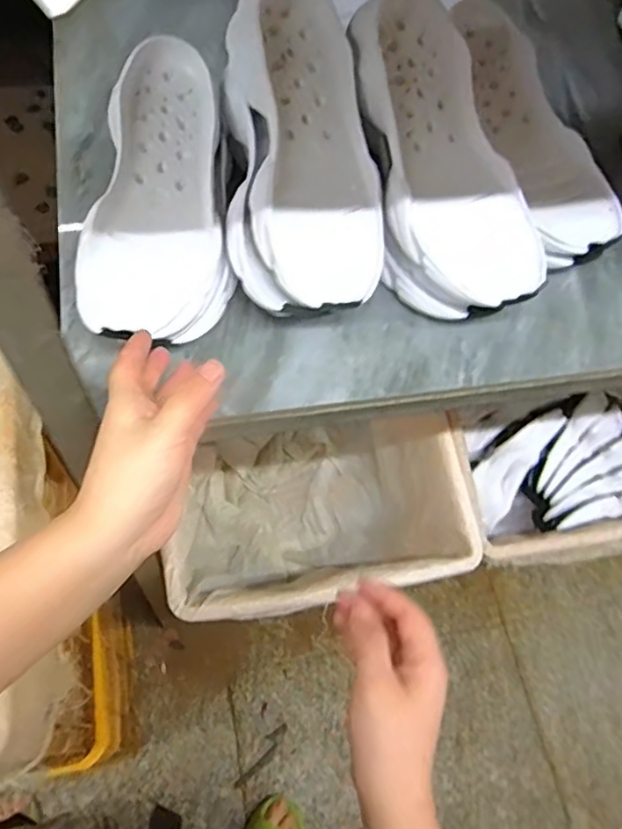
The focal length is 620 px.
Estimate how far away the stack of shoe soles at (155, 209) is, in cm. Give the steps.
Opposite edges: (155, 36), (155, 340)
Real size ≈ 25.1 cm
Size in the image = 340 - 36 = 304 px
Distance = focal length * real size / size in the image = 620 * 25.1 / 304 = 51.2 cm
